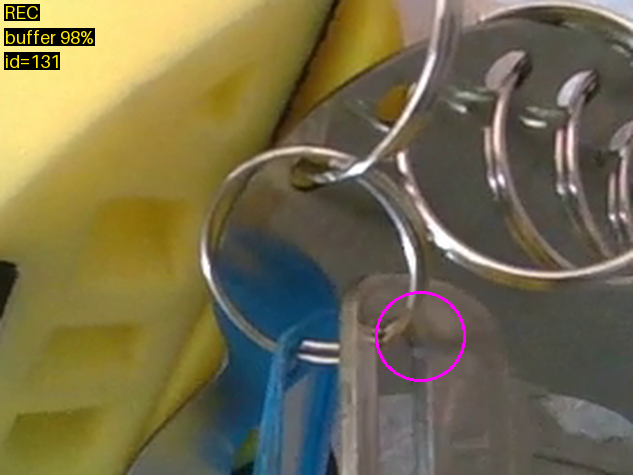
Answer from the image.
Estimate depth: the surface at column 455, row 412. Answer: From the viewpoint of this photo, the surface at column 455, row 412 is 7.5 cm away.
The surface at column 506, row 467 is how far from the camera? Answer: The range from the camera to the surface at column 506, row 467 is 7.7 cm.
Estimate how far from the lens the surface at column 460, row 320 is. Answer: The surface at column 460, row 320 lies at roughly 7.9 cm from the camera.
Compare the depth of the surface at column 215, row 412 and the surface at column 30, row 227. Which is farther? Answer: Comparing the surface at column 215, row 412 with the surface at column 30, row 227, the object at greater depth is the surface at column 215, row 412.
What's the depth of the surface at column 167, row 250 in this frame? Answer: The distance from the camera to the surface at column 167, row 250 is 7.5 cm.
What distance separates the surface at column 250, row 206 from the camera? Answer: The distance from the camera to the surface at column 250, row 206 comes out to 7.3 cm.
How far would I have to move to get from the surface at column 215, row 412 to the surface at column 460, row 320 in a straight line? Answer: The 3D distance between the surface at column 215, row 412 and the surface at column 460, row 320 comes to 2.8 cm.
